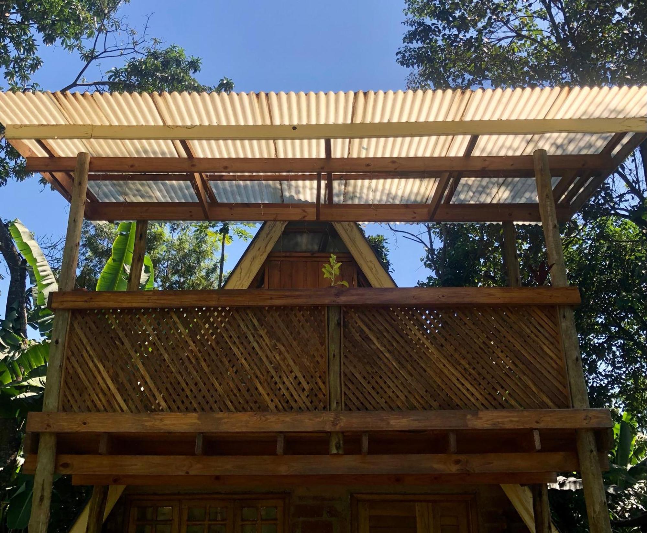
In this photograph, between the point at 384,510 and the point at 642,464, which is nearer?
the point at 384,510

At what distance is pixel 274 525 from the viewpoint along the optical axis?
7.24 meters

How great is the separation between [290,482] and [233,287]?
10.2 ft

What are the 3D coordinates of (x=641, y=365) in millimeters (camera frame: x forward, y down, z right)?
(11914, 1845, 5896)

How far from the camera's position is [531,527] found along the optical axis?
6.73 metres

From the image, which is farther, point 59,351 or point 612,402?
point 612,402

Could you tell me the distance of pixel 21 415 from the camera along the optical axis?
28.1 feet

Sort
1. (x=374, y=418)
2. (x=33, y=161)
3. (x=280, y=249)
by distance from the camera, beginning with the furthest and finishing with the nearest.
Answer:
1. (x=280, y=249)
2. (x=33, y=161)
3. (x=374, y=418)

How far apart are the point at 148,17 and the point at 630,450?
17.8 m

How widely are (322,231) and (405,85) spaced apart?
12.5 meters

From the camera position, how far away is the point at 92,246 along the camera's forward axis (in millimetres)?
18312

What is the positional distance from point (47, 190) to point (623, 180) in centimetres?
1594

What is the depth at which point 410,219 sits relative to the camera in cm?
755

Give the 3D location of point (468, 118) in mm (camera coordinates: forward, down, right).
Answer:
(5828, -1340, 1314)

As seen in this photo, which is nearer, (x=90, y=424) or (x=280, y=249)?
(x=90, y=424)

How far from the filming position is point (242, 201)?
7.64 meters

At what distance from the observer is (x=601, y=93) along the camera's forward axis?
545 cm

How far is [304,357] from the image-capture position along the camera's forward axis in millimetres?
5355

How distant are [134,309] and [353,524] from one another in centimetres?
360

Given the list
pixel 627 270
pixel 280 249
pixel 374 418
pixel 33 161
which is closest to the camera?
pixel 374 418

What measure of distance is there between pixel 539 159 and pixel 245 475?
153 inches

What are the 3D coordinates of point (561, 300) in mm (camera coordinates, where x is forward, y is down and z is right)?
(5324, 286, 1975)

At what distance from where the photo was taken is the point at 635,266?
37.8ft
